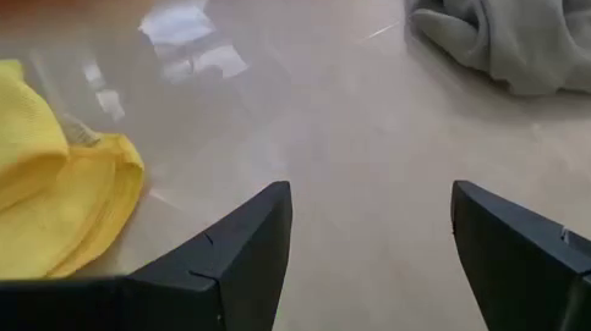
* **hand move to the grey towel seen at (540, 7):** Right by 105 millimetres, up by 42 millimetres, forward by 143 millimetres
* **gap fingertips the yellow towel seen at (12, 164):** 161 millimetres
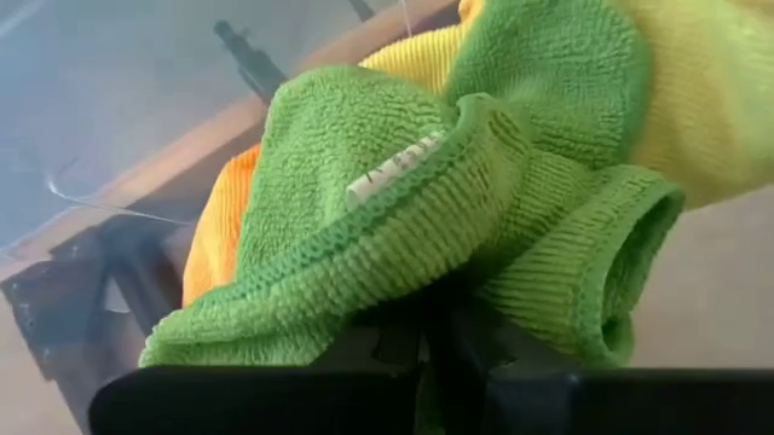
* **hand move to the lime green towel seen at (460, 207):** Right by 4 millimetres, up by 31 millimetres, back by 23 millimetres
